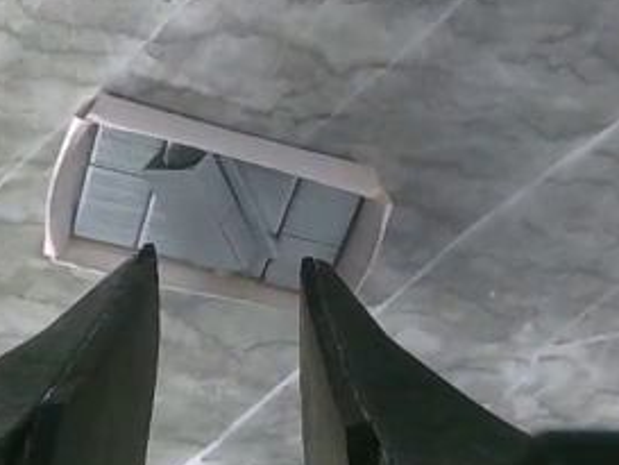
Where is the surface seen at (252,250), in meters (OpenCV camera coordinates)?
(-0.011, 0.003, 0.173)

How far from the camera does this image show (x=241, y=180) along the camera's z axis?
16.6cm

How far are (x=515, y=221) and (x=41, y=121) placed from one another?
0.095 m

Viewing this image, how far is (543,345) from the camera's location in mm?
201

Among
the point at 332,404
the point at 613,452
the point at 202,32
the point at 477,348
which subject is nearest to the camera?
the point at 613,452

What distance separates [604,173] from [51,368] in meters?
0.123

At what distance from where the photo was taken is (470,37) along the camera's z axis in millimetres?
161

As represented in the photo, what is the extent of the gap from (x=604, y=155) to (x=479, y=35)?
0.037 m

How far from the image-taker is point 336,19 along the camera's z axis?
15.7 centimetres

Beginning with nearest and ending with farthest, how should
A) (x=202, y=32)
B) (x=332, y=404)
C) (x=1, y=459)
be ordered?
(x=1, y=459) < (x=332, y=404) < (x=202, y=32)

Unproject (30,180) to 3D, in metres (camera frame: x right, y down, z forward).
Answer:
(-0.054, -0.010, 0.169)

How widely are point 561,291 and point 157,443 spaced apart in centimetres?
9.6

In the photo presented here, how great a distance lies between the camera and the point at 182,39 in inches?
6.18

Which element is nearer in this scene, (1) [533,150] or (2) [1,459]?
(2) [1,459]

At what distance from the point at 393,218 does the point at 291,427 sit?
5.9cm

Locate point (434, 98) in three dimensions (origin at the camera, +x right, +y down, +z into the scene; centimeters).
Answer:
(2.3, -2.5, 16.7)

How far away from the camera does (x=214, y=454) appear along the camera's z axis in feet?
0.692

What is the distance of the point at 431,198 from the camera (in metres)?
0.178

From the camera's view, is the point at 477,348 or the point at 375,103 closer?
the point at 375,103

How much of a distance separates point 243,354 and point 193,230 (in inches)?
1.66

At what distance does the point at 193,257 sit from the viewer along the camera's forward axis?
16.8 cm

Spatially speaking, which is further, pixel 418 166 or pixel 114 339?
pixel 418 166

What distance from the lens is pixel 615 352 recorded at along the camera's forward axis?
0.667ft
